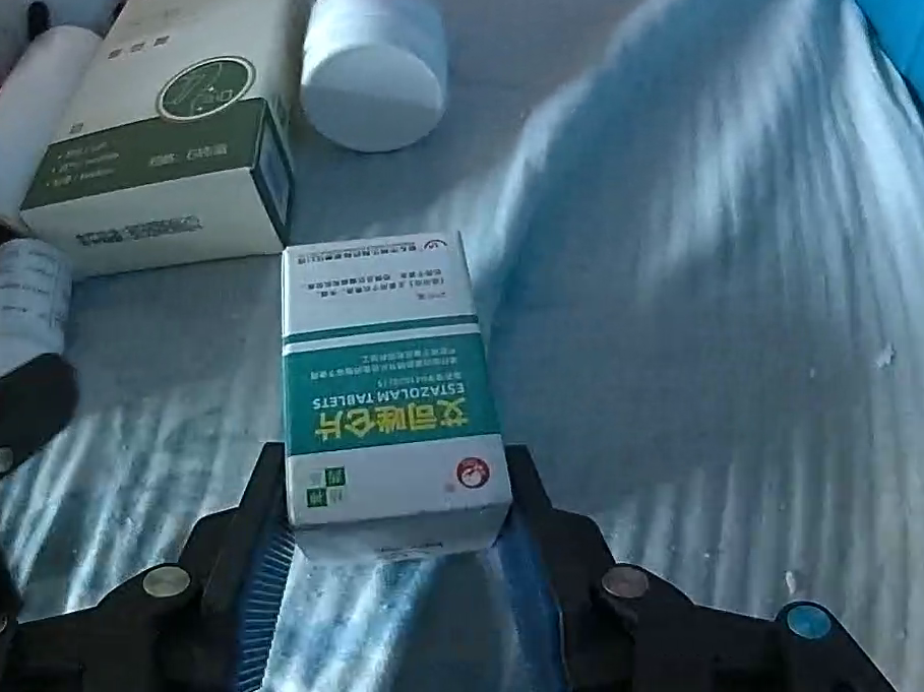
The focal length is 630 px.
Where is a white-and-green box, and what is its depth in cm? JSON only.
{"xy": [394, 450], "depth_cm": 9.7}
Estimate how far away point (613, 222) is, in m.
0.159
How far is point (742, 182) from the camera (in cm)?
16.0
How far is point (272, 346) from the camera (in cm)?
15.6
